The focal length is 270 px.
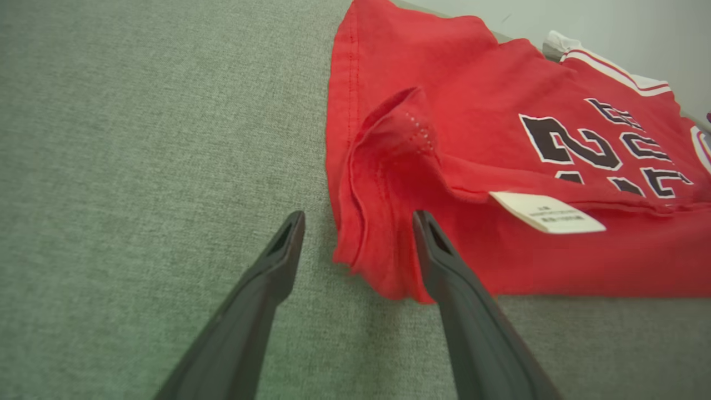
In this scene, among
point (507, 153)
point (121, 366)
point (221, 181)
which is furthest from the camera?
point (507, 153)

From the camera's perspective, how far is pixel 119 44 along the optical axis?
14.1 cm

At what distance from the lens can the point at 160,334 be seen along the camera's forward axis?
0.296ft

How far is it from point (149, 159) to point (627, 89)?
1.316ft

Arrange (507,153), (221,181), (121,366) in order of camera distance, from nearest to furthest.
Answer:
1. (121,366)
2. (221,181)
3. (507,153)

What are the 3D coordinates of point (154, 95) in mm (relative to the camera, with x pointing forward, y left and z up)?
(127, 95, 48)

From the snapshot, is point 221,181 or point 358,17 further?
point 358,17

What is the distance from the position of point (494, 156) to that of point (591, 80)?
18.6 centimetres

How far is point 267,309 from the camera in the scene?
70mm

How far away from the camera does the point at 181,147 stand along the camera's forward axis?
0.117 meters

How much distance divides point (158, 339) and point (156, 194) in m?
0.053

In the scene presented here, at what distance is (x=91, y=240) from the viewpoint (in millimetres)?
95

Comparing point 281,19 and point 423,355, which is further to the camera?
point 281,19

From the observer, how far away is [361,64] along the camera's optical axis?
0.531 feet

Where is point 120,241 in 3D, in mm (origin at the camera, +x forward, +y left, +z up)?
(97, 85, -17)

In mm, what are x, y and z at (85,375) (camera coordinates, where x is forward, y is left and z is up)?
(81, 85, -58)

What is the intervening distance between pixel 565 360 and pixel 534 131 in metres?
0.132

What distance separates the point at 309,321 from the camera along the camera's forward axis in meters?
0.101

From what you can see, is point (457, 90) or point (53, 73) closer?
point (53, 73)

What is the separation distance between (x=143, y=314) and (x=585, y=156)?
0.251m

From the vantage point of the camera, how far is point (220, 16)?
0.175 metres

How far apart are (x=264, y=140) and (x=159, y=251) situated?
0.062m

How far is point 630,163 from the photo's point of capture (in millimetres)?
182
